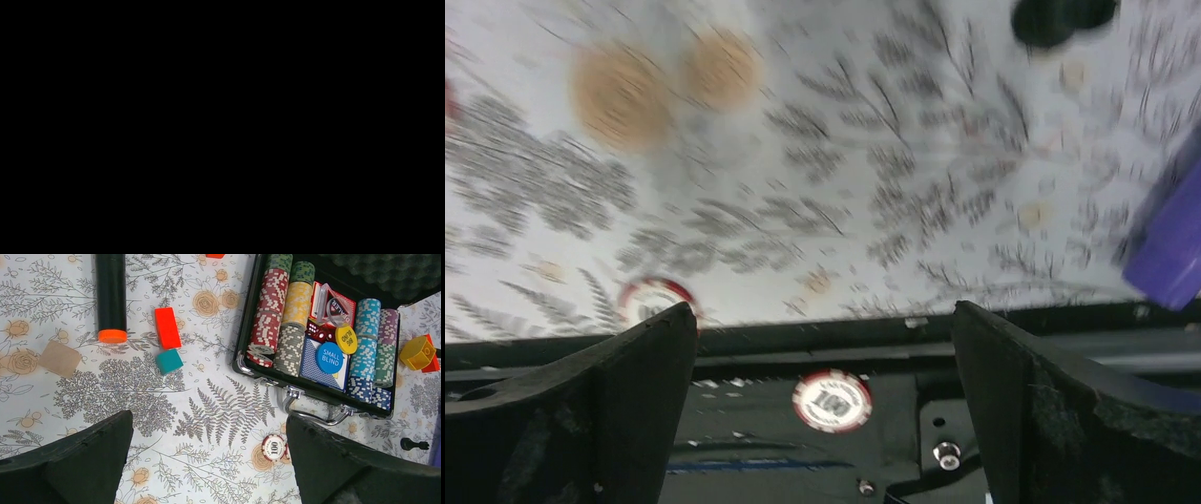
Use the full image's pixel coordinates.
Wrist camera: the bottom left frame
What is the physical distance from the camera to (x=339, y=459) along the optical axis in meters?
0.087

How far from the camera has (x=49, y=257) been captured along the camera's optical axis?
302mm

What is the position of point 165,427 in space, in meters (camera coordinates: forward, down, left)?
(0.328, 0.062, 0.071)

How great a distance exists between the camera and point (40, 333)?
11.33 inches

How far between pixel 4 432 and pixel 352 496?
0.329m

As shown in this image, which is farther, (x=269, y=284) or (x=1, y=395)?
(x=269, y=284)

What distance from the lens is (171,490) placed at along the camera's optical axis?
0.319 m

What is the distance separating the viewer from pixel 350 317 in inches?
16.78

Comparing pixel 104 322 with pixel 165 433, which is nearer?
pixel 104 322

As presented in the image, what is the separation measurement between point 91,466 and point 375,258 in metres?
0.474

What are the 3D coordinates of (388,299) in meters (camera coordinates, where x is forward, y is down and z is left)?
(0.464, -0.139, -0.297)

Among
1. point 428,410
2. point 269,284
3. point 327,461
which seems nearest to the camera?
point 327,461

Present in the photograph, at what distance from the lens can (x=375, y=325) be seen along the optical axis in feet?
1.429

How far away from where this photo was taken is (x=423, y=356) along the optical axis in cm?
48.3

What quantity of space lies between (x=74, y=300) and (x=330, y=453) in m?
0.329

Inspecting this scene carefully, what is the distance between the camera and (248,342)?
360mm

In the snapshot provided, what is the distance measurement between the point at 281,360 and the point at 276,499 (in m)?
0.202

